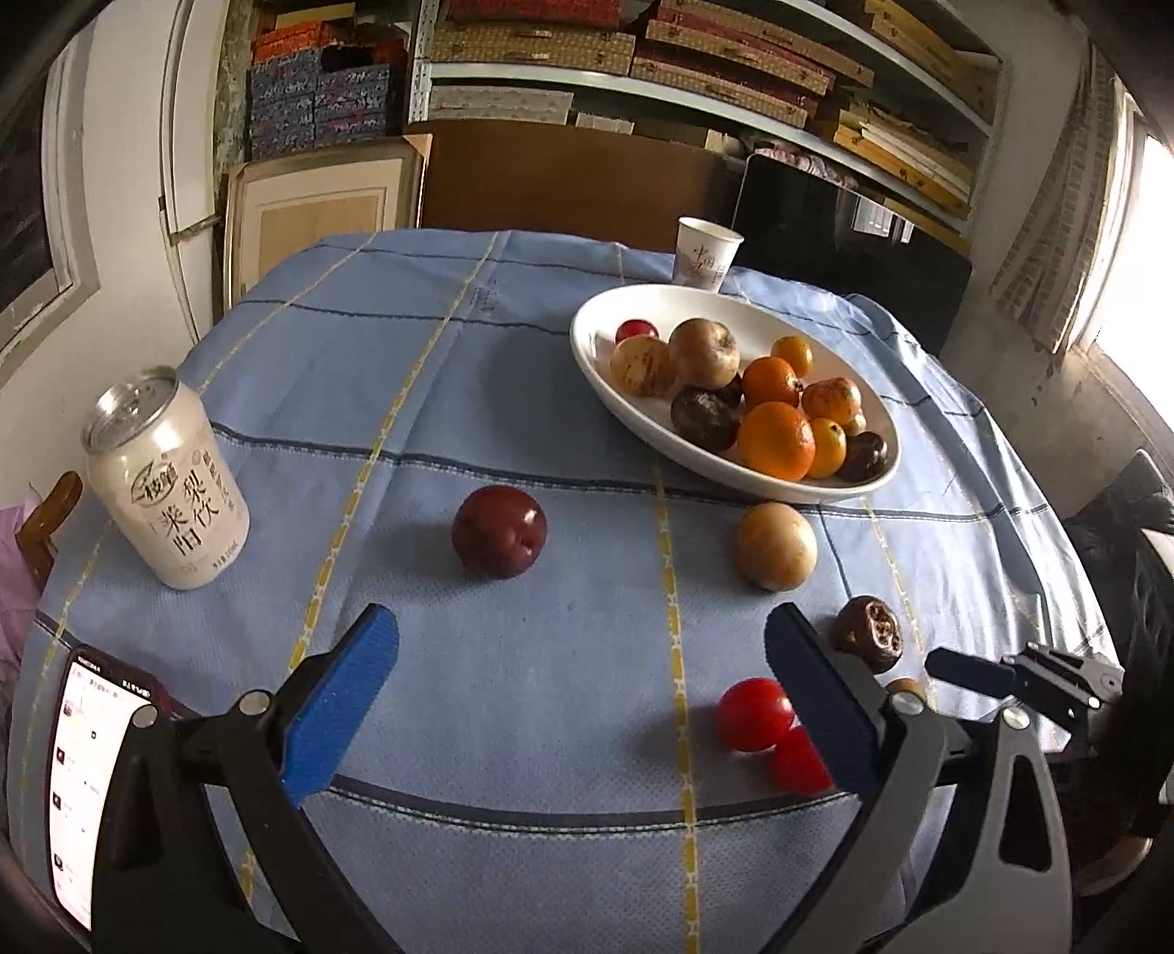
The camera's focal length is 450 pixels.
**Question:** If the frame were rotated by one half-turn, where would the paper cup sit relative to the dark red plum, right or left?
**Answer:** left

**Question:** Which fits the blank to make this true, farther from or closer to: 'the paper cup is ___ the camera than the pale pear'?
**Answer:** farther from

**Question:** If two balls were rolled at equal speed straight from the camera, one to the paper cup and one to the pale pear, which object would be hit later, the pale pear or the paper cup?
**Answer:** the paper cup

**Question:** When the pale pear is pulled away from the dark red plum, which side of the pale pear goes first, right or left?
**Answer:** right

